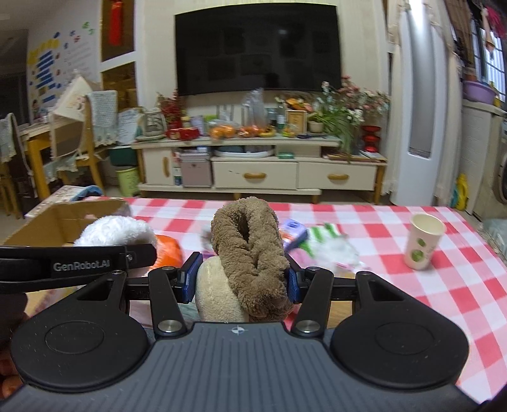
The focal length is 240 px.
Prompt: Okay, and how long is the cream cabinet located at (259,171) in m? Answer in JSON.
Response: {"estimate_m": 0.52}

Prompt: How far off is the dark TV located at (258,52) from the cream cabinet located at (259,171) in m? Answer in JSON.
Response: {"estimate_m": 0.81}

Prompt: Looking at the cream cabinet located at (259,171), how wide is it in m? Answer in JSON.
Response: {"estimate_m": 0.17}

Prompt: What depth does the camera see the dark TV located at (258,52) at in m? Answer in JSON.
Response: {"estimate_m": 1.36}

Prompt: Range to the cream cabinet located at (259,171) in m? Answer in JSON.
Response: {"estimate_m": 1.42}

